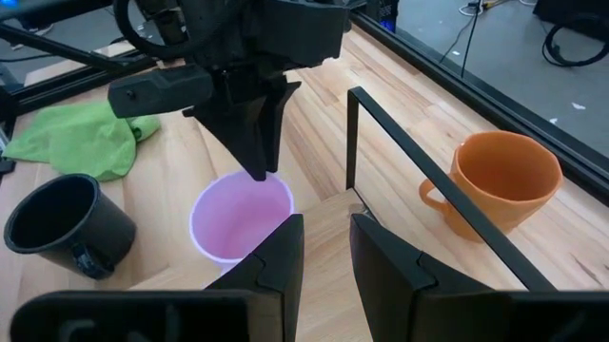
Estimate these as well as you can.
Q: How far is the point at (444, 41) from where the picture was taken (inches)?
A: 87.2 in.
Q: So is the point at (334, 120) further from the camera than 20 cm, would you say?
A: Yes.
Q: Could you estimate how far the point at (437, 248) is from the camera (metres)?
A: 0.342 m.
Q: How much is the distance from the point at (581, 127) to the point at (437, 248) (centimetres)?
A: 175.4 cm.
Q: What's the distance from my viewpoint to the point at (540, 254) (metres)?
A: 0.323 m.
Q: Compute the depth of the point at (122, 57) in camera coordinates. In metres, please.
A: 0.682 m.
